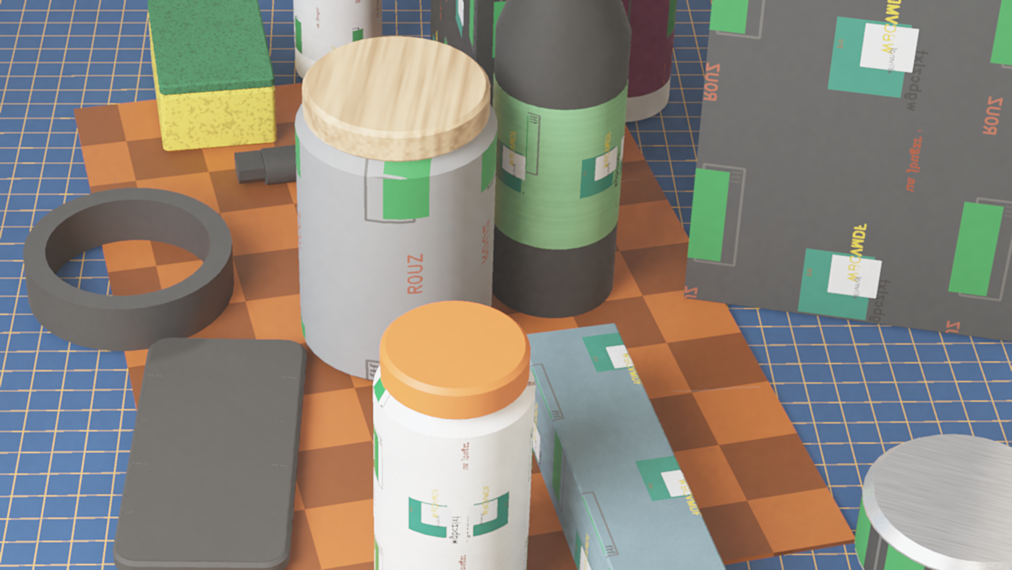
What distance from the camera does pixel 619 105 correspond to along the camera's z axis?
1012 millimetres

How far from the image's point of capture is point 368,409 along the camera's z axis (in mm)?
1009

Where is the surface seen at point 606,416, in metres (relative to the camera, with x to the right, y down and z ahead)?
(0.042, 0.054, 0.947)

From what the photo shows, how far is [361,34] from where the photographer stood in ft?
3.952

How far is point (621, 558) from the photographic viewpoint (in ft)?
2.887

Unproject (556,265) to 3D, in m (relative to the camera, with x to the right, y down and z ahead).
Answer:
(0.023, -0.009, 1.047)

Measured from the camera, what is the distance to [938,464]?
94.2cm

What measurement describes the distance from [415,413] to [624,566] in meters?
0.105

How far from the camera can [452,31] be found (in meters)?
1.165

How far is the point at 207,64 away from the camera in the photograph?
1.159 metres

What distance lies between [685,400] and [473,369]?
8.08 inches

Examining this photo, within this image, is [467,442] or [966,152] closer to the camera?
[467,442]

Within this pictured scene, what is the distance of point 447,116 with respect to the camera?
0.953m

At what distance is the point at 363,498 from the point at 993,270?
308 millimetres

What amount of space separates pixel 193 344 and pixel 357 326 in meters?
0.081

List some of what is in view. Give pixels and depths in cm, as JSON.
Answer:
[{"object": "phone", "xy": [213, 456], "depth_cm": 96.9}, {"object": "plug", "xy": [267, 166], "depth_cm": 113.6}]

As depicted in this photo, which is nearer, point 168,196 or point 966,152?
point 966,152

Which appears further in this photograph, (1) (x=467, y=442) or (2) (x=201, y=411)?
(2) (x=201, y=411)
